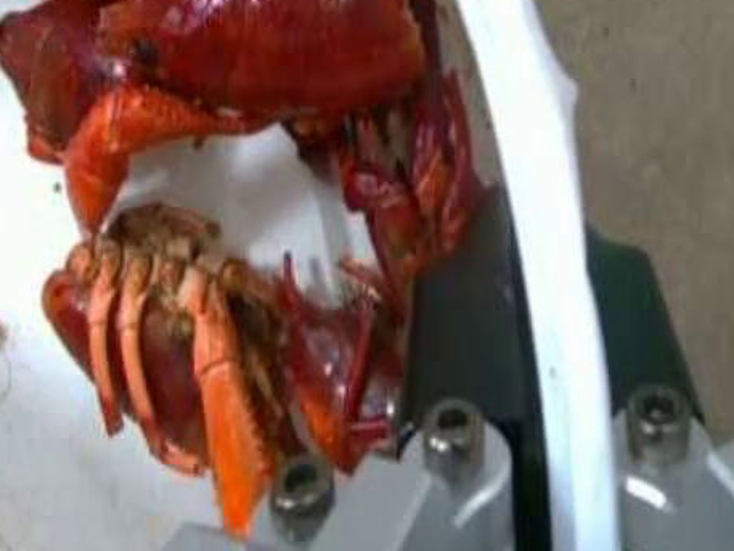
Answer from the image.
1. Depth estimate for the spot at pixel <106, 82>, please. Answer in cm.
Around 16.9 cm.
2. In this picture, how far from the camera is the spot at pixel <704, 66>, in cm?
Around 67.3 cm.
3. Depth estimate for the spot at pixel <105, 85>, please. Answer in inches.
Around 6.7 in.
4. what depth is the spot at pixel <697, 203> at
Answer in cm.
Around 68.5 cm.
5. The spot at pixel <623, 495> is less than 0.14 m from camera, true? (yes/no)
Yes.
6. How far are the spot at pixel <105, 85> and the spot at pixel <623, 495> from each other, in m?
Around 0.125 m.
